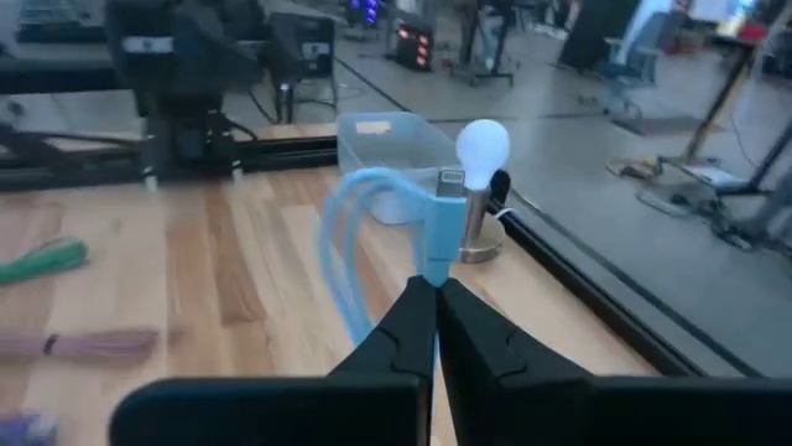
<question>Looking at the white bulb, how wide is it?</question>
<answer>Approximately 5.4 centimeters</answer>
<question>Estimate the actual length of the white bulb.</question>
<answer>Approximately 7.7 centimeters</answer>
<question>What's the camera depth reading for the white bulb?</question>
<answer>Approximately 42.8 centimeters</answer>
